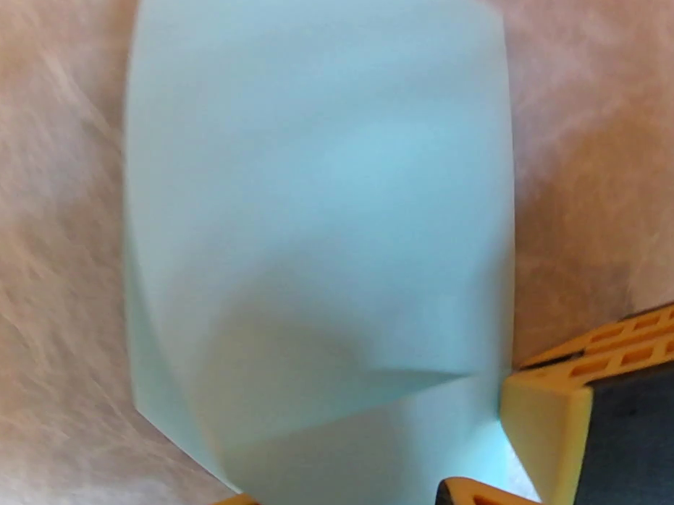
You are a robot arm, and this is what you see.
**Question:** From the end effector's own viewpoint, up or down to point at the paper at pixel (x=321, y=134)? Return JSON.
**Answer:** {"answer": "up"}

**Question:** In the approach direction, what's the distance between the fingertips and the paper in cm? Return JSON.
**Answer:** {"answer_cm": 5.1}

